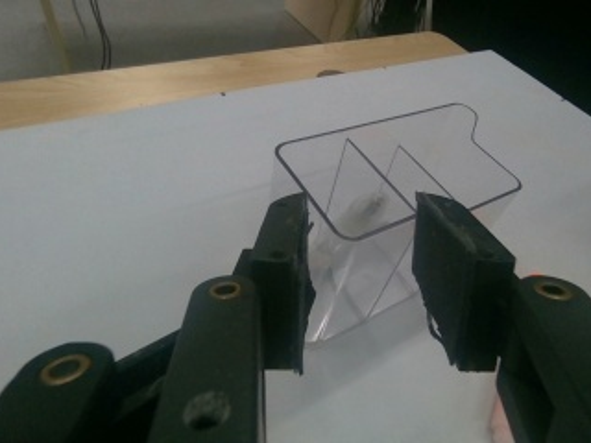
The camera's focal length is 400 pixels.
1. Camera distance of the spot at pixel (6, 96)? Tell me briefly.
36.7 centimetres or so.
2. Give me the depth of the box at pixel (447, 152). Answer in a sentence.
The box at pixel (447, 152) sits about 24.4 centimetres away.
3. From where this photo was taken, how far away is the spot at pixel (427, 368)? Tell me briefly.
22.7 centimetres from the camera.
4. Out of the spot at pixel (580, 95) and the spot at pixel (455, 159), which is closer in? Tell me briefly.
the spot at pixel (455, 159)
